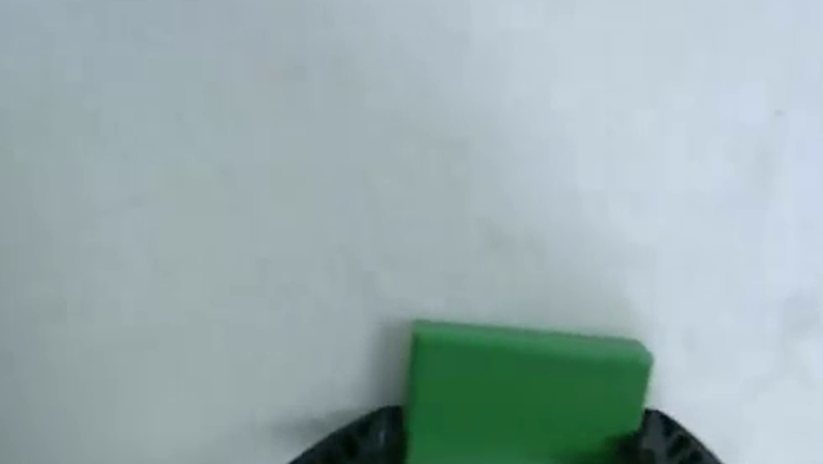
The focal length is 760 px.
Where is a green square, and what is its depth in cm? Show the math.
Position in the image: (524, 441)
Edges: (406, 435), (605, 454)
Span in pixels = √((605 − 406)² + (454 − 435)²) = 200 px
Real span ≈ 3.3 cm
Distance = focal length × real span / span in pixels = 760 × 3.3 / 200 = 12.5 cm
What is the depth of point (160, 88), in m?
0.122
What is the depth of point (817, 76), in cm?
12.3
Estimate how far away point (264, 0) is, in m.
0.120
